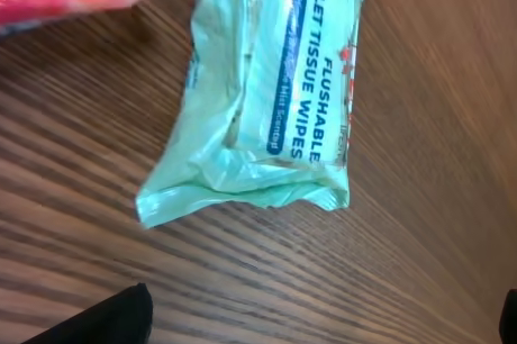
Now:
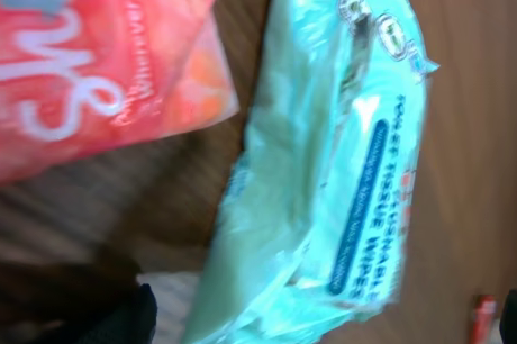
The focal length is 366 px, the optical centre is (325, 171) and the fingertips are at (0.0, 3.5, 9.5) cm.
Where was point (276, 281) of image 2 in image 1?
[212, 139]
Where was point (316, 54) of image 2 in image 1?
out of view
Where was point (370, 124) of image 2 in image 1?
out of view
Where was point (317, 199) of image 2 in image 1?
[242, 67]
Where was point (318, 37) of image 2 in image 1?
out of view
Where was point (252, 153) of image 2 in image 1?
[198, 47]
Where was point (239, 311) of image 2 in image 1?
[181, 164]
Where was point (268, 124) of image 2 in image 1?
[203, 16]
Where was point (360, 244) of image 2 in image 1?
[292, 107]
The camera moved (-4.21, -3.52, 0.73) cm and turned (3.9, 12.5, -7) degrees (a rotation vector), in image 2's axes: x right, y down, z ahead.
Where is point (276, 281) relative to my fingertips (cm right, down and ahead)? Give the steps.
Match in image 1: (212, 139)
Lens distortion: small
Without the rotation = (212, 139) rotated by (-3.9, -12.5, 7) degrees = (122, 142)
Shift in x = 122 − 276 = -154 px
Pixels from centre = 122 − 325 = -203 px
Depth = (focal length × move right − pixels from centre × move ahead) / shift = (366 × (-4.21) − (-203) × 0.73) / (-154) = (-1540.86 − (-148.19)) / (-154) = -1392.67 / (-154) = 9.0 cm
Right of the camera = (x − centre x) × depth / focal length = (276 − 325) × 9.0 / 366 = -1.2 cm
Down from the camera = (y − centre y) × depth / focal length = (281 − 171) × 9.0 / 366 = 2.7 cm
Offset = (right, down, depth) − fingertips = (-1.2, 2.7, 9.0) − (0.0, 3.5, 9.5) = (-1.2, -0.8, -0.5) cm
If I closed now, would that point be between the fingertips? yes
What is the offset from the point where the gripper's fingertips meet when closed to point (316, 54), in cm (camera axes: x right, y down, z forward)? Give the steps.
Match in image 1: out of view, so can't triangulate
Estimated depth ≈ 9.8 cm
Right of the camera = (x − centre x) × depth / focal length = (316 − 325) × 9.8 / 366 = -0.2 cm
Down from the camera = (y − centre y) × depth / focal length = (54 − 171) × 9.8 / 366 = -3.1 cm
Offset = (right, down, depth) − fingertips = (-0.2, -3.1, 9.8) − (0.0, 3.5, 9.5) = (-0.2, -6.6, 0.3) cm
If I closed now, would that point be between the fingertips? no
